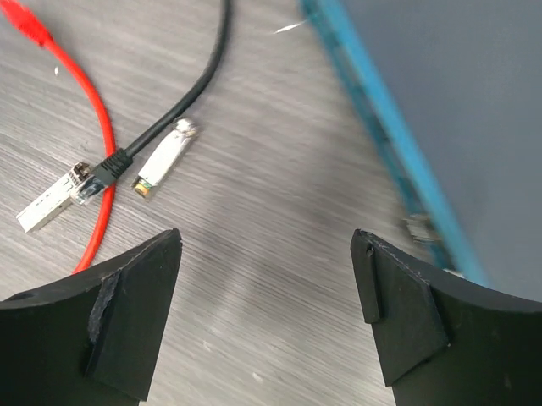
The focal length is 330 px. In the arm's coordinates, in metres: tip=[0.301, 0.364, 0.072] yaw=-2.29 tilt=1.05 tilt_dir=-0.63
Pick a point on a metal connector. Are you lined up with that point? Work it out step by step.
Metal connector: pixel (174, 145)
Where the gripper would land if it went straight down: (278, 246)
Offset right in the picture ≈ -0.063 m
Offset up in the picture ≈ 0.060 m
Picture right, in the arm's axes = (cos(yaw), sin(yaw)) = (cos(-2.29), sin(-2.29)) = (-0.659, -0.752)
Picture up, in the arm's axes = (-sin(yaw), cos(yaw)) = (0.752, -0.659)
Move = offset right × picture right + offset up × picture up = -0.063 × (-0.659, -0.752) + 0.060 × (0.752, -0.659) = (0.087, 0.008) m
Goal = tip + move = (0.301, 0.364) + (0.087, 0.008) = (0.388, 0.372) m
Distance to move = √(0.087² + 0.008²) = 0.087 m
Lined up (within 0.02 m)? 0.087 ≥ 0.02, so no
